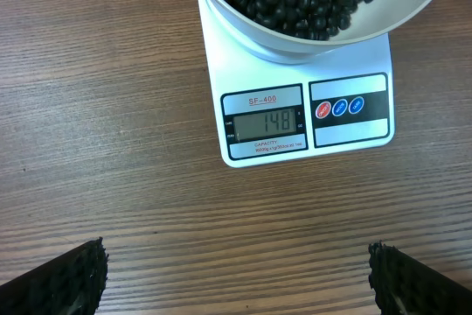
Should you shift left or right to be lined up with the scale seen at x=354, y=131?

right

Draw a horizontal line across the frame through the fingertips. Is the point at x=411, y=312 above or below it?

below

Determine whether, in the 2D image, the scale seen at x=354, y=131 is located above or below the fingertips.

above

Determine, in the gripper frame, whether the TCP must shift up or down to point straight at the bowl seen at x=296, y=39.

up

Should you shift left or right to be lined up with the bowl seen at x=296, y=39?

right

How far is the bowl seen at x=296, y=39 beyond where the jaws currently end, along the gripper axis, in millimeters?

91

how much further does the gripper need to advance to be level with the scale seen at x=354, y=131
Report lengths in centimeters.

15.8

